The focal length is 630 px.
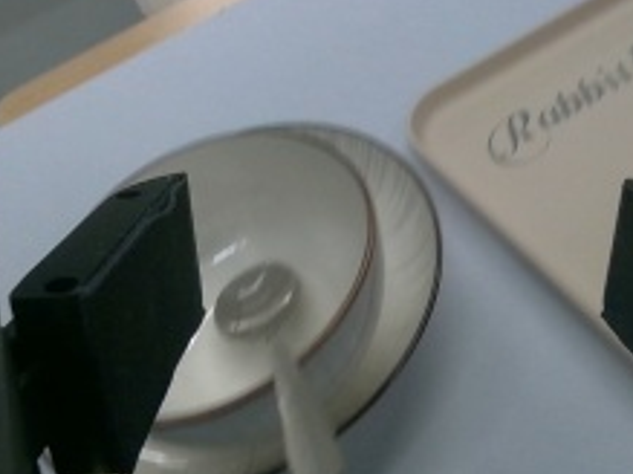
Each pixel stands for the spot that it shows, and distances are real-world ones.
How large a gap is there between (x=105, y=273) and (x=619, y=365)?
0.19 m

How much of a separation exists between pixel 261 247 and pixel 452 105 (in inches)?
5.43

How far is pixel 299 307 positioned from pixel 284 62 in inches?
8.87

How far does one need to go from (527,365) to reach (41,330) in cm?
18.9

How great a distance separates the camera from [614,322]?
108mm

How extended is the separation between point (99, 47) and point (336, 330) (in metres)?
0.47

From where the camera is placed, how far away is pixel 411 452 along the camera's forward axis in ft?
0.72

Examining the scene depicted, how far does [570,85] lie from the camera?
1.014 ft

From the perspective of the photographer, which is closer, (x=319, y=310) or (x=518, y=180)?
(x=319, y=310)

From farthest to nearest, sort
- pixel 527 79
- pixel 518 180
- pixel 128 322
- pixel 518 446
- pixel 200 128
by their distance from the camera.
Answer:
pixel 200 128 → pixel 527 79 → pixel 518 180 → pixel 518 446 → pixel 128 322

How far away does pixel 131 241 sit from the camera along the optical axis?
3.45 inches

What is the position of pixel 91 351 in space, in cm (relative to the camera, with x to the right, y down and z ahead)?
(-2.7, 1.4, 7.6)

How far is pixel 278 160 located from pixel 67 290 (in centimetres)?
16.7

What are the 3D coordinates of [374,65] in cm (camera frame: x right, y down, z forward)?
(3.6, -10.5, 38.1)

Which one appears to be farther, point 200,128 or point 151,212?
point 200,128

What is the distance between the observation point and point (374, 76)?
37.2cm

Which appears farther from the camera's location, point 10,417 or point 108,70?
point 108,70

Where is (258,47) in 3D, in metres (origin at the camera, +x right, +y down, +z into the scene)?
(-0.039, -0.131, 0.438)

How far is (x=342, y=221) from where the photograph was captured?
224mm

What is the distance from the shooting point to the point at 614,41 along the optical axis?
31.9 centimetres

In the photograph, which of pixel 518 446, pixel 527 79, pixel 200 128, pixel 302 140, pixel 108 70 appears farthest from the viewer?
pixel 108 70

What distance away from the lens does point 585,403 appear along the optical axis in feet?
0.69

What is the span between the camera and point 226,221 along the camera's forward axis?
0.837 ft
